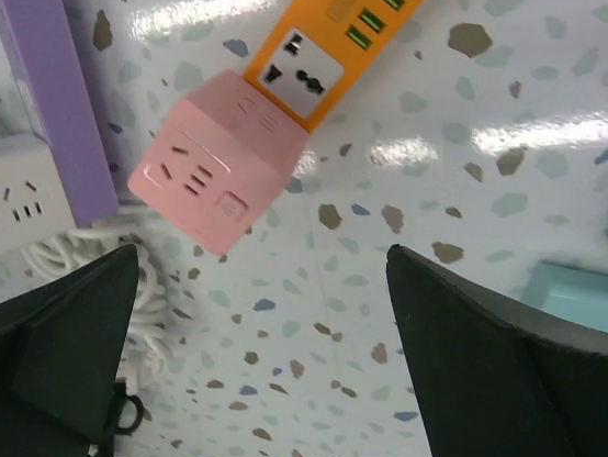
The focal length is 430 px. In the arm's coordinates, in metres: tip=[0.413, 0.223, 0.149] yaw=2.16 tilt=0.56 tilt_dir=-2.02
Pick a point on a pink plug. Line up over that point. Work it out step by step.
Pink plug: pixel (215, 170)
Where the gripper would land: (329, 153)
Error right in the picture ≈ -0.035 m
Error up in the picture ≈ 0.015 m, after correcting for the viewing angle (in raw pixels, the point is below the landing spot)
Picture right, in the arm's axes = (cos(yaw), sin(yaw)) = (cos(2.16), sin(2.16)) = (-0.556, 0.831)
Picture up, in the arm's axes = (-sin(yaw), cos(yaw)) = (-0.831, -0.556)
Move = error right * picture right + error up * picture up = -0.035 * (-0.556, 0.831) + 0.015 * (-0.831, -0.556) = (0.007, -0.037) m
Goal = tip + move = (0.413, 0.223) + (0.007, -0.037) = (0.420, 0.186) m
Length of the move = sqrt(0.007^2 + (-0.037)^2) = 0.038 m
Already lined up (within 0.02 m)? 0.038 >= 0.02, so no
